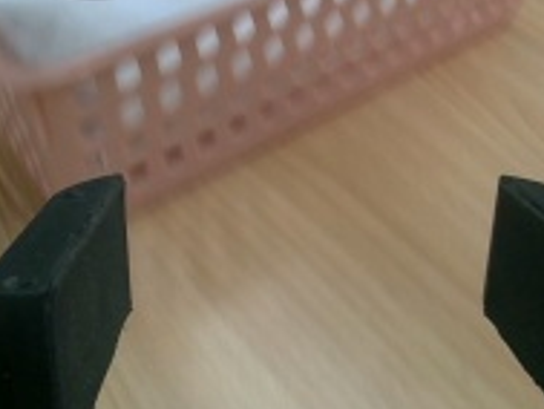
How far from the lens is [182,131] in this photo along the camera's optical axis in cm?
22.5

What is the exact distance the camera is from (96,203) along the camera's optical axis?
8.8 cm

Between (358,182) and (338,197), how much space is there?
1.3 cm

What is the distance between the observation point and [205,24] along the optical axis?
0.198m

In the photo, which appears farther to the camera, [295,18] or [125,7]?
[125,7]

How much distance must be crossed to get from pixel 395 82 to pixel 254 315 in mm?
147

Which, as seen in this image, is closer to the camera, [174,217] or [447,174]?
[174,217]

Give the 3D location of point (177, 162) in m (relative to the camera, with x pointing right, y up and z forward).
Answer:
(-0.036, 0.016, 0.234)

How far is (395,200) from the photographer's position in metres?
0.259

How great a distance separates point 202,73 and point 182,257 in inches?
2.69

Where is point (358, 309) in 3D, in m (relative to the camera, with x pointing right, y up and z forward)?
(0.030, -0.037, 0.224)

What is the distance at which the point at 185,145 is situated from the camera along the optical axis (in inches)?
9.07

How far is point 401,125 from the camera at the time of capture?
0.950ft

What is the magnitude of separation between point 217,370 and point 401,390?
6.0cm

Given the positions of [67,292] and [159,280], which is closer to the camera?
[67,292]

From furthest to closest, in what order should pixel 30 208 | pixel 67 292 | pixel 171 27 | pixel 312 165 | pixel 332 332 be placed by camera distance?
pixel 312 165 → pixel 30 208 → pixel 332 332 → pixel 171 27 → pixel 67 292

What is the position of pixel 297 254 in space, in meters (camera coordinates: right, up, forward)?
(0.010, -0.019, 0.238)

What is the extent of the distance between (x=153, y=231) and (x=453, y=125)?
14.7cm

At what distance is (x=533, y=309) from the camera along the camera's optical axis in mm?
89

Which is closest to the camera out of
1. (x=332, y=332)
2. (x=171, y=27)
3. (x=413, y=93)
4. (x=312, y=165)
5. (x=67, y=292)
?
(x=67, y=292)

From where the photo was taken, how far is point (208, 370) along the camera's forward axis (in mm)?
205

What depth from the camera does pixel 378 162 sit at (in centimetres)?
27.3

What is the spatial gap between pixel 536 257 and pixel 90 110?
143 millimetres
